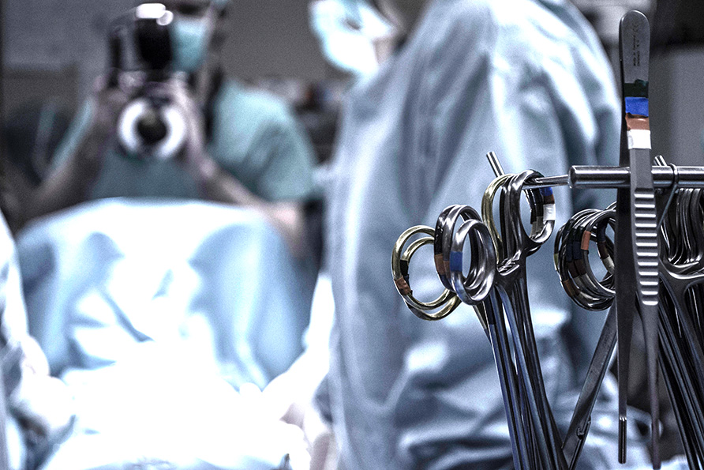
Tell me how far into the scene the teal scrub top sits, measured from the camera. (Unit: m)
2.36
For this image, determine the depth of the face mask seen at 189,43. (Unit: m)
2.27
Depth to the spot at pixel 596,279, please. (Unit: m)
1.06
Please tell me the depth of the spot at pixel 143,319 as seen from the camera. (Unit: m)
1.65
the depth at the spot at pixel 161,52? (Unit: m)
1.86
Under 0.5 metres from the camera, the spot at pixel 666,314? (Y/N)
N.
What distance separates the teal scrub top seen at 231,144 from the face mask seen at 189,43? (Unit: m)
0.24
